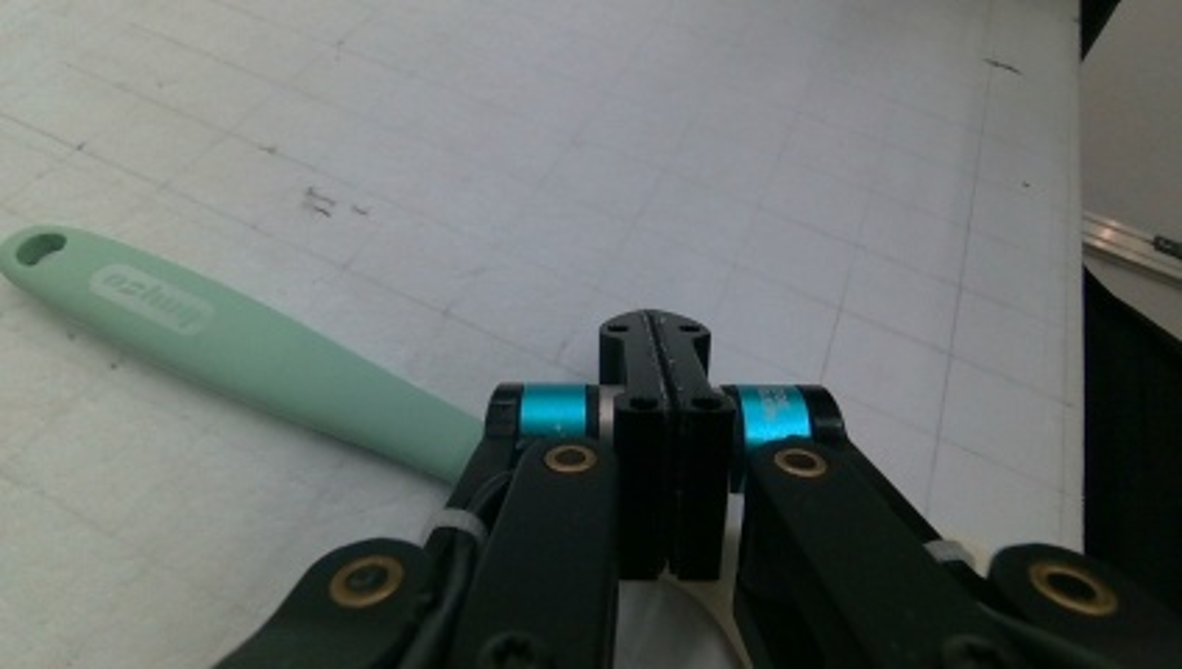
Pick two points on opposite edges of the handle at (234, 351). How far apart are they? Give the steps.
Actual size ≈ 1.7 cm
Endpoints: (216, 392), (257, 303)
Apparent size = √((257 - 216)² + (392 - 303)²) = 98 px
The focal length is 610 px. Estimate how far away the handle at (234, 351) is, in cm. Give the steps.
Distance from the camera = focal length · actual size / apparent size = 610 · 1.7 / 98 = 10.6 cm
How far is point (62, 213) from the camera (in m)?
0.12
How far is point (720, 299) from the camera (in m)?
0.13
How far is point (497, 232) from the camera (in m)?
0.13
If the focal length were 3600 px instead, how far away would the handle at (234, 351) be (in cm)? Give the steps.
Distance from the camera = focal length · actual size / apparent size = 3600 · 1.7 / 98 = 62.4 cm
